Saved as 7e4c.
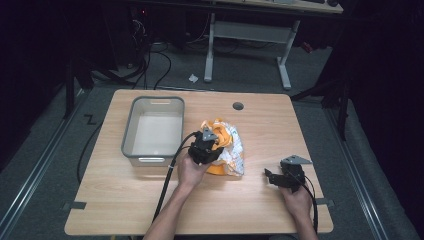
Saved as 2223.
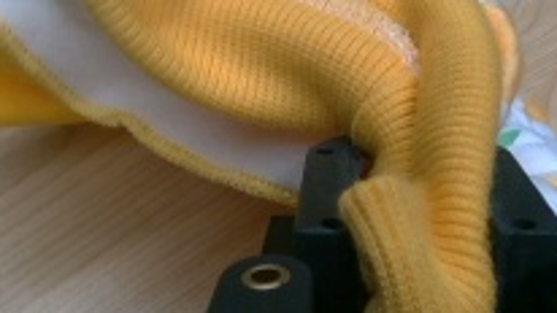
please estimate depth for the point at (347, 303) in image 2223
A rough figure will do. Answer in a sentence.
The point at (347, 303) in image 2223 appears at a camera distance of 0.08m.
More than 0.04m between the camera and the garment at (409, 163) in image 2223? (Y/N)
Y.
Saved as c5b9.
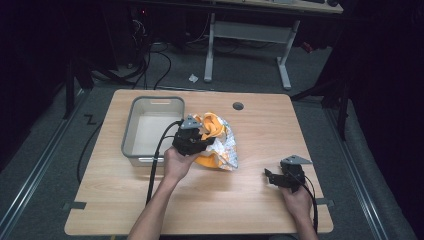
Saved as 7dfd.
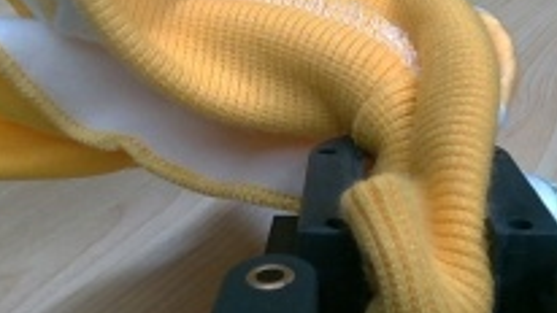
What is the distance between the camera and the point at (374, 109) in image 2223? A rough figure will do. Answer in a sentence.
The distance from the camera to the point at (374, 109) in image 2223 is 0.09m.
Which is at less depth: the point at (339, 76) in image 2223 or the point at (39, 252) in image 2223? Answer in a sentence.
From the camera's viewpoint, the closer of the point at (339, 76) in image 2223 and the point at (39, 252) in image 2223 is the point at (339, 76) in image 2223.
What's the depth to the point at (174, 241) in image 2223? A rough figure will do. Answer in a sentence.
In camera coordinates, the point at (174, 241) in image 2223 has a depth of 0.18m.
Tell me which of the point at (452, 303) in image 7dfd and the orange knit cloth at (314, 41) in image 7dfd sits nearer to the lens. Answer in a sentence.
Of the point at (452, 303) in image 7dfd and the orange knit cloth at (314, 41) in image 7dfd, the lower depth value goes to the point at (452, 303) in image 7dfd.
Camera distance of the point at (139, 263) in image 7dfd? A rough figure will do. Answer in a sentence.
The distance between the lens and the point at (139, 263) in image 7dfd is 0.24m.
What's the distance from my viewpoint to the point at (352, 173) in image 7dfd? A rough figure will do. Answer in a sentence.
The distance between the lens and the point at (352, 173) in image 7dfd is 0.09m.
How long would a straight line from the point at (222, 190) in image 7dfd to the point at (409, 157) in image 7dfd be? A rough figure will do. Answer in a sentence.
Measured point to point, the point at (222, 190) in image 7dfd and the point at (409, 157) in image 7dfd are 0.05m apart.
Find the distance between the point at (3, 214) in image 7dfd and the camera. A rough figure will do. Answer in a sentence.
The depth of the point at (3, 214) in image 7dfd is 0.25m.
